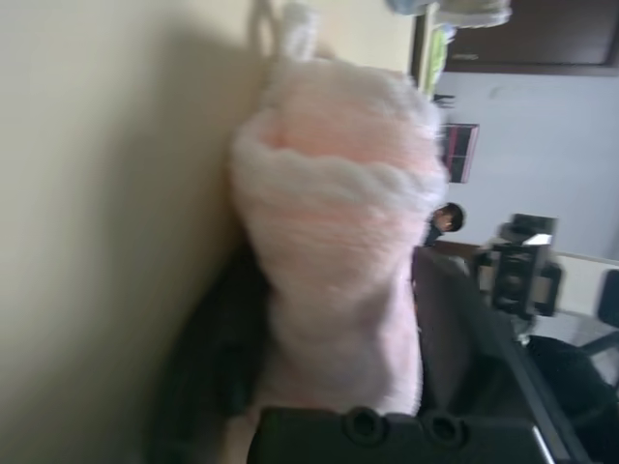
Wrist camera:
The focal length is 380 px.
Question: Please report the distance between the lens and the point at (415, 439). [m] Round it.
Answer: Roughly 0.06 m from the viewpoint.

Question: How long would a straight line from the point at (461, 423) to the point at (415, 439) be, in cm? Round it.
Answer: Close to 1 cm.

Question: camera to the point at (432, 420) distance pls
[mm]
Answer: It's 62 mm away.

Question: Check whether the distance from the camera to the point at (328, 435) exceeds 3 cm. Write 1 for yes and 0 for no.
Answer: 1

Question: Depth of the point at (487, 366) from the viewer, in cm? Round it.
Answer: About 8 cm from the camera.

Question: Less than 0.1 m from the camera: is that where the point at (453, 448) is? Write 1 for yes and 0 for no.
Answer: 1

